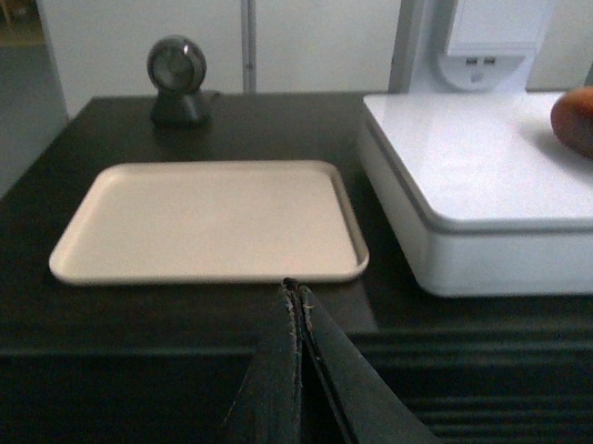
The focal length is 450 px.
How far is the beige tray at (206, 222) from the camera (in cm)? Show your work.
Real span ≈ 30.3 cm
Edges: (70, 223), (355, 221)
Span in pixels = sqrt((355 - 70)^2 + (223 - 221)^2) = 285 px
Depth = focal length * real span / span in pixels = 450 * 30.3 / 285 = 47.8 cm
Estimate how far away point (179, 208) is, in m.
0.518
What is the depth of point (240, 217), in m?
0.496
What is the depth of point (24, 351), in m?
0.363
